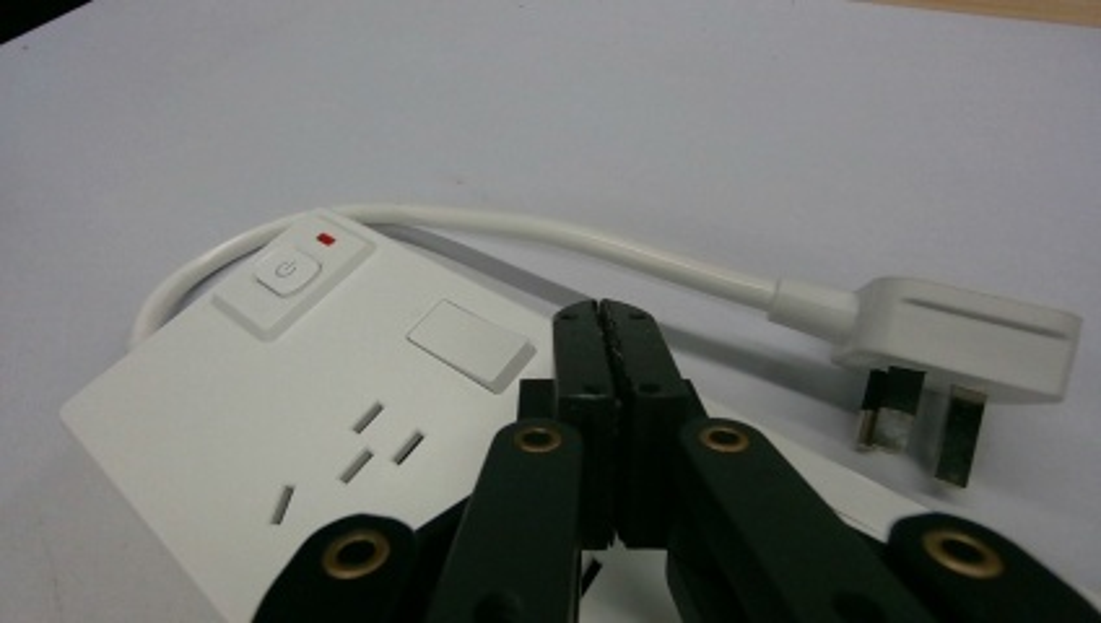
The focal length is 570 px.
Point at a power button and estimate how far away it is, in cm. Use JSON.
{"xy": [289, 268], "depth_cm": 15.0}
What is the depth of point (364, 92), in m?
0.260
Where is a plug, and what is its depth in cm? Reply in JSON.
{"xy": [969, 343], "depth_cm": 10.5}
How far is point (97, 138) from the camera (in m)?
0.266
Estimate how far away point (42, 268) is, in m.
0.208
